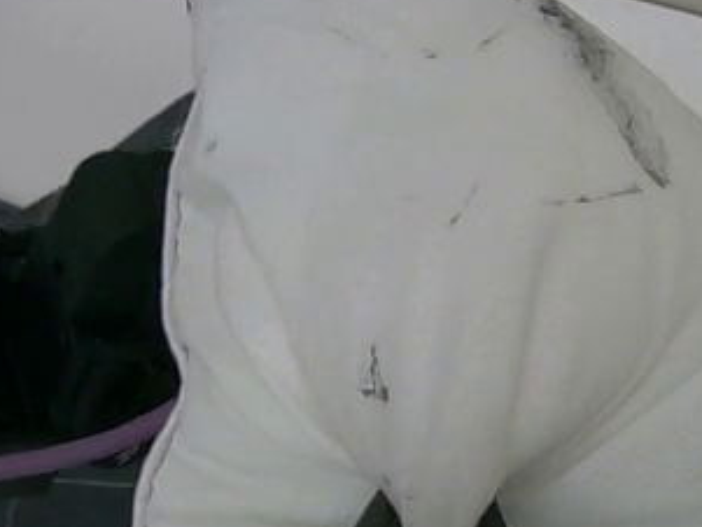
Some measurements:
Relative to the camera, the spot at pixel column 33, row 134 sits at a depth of 71.1 cm.
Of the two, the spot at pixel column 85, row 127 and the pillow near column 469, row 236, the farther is the spot at pixel column 85, row 127.
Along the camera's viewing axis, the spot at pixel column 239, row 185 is 17.2 cm out.
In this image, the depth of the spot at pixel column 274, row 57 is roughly 18.0 cm.
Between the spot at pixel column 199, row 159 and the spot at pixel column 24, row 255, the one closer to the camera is the spot at pixel column 199, row 159.
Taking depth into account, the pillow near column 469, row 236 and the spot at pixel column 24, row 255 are 22.8 cm apart.
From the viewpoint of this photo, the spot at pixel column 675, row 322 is 15.9 cm away.
